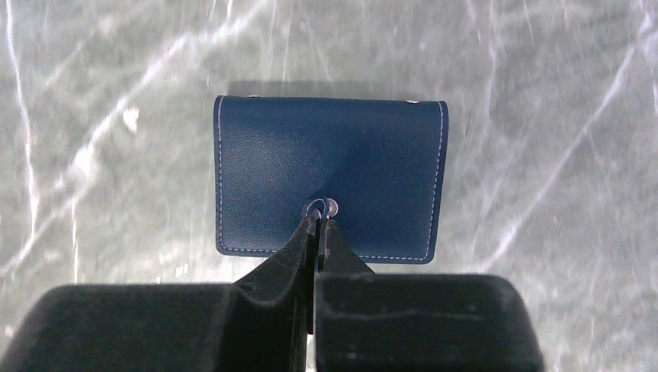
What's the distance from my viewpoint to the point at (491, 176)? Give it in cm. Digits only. 17.6
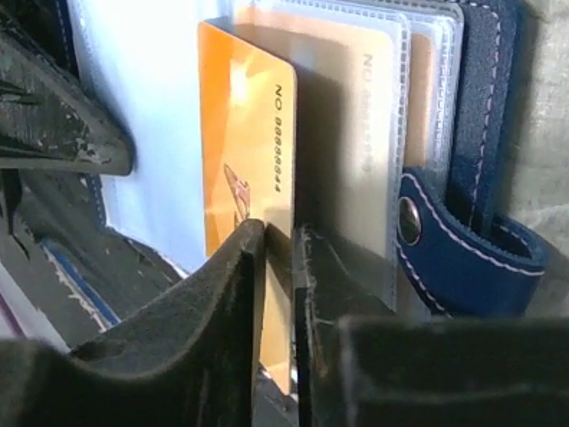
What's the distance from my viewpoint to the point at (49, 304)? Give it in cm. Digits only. 36.5
